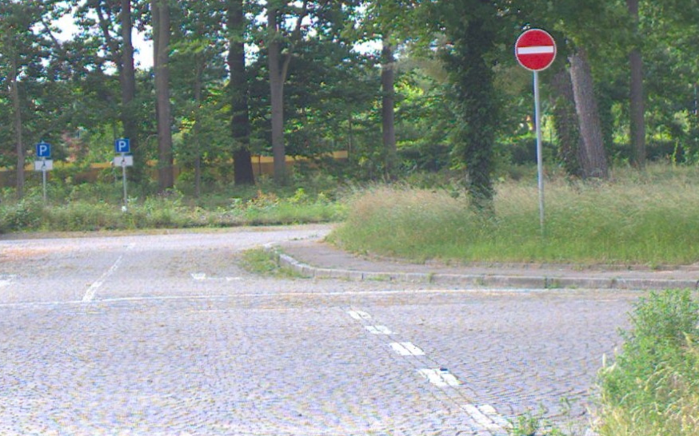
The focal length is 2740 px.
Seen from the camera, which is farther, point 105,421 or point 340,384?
point 340,384

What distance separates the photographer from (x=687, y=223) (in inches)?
1443

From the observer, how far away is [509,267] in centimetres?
3899

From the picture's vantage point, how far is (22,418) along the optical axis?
16898mm

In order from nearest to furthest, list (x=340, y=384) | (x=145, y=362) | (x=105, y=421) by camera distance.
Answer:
(x=105, y=421) < (x=340, y=384) < (x=145, y=362)

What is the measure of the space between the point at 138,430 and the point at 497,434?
2115mm

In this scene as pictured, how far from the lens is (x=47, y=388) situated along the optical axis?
63.4 ft

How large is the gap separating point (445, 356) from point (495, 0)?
2295cm

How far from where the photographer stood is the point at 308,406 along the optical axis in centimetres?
1742

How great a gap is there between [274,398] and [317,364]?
8.39ft

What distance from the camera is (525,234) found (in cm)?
4009

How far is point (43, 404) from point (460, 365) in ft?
12.2

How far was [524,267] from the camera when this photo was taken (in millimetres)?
38996

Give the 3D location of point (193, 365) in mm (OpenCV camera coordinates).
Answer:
(-1193, 1119, 20902)

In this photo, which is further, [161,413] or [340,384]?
[340,384]

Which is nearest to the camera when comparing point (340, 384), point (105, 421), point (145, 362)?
point (105, 421)

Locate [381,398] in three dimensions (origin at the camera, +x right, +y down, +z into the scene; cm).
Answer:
(20, 117, 1793)

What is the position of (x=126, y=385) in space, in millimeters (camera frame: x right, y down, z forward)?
(-1577, 1178, 19372)

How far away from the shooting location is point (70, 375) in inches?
800

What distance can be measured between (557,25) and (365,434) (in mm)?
28500

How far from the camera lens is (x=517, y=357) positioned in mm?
21330

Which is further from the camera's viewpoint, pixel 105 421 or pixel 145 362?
pixel 145 362

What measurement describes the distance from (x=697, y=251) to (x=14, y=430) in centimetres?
2118
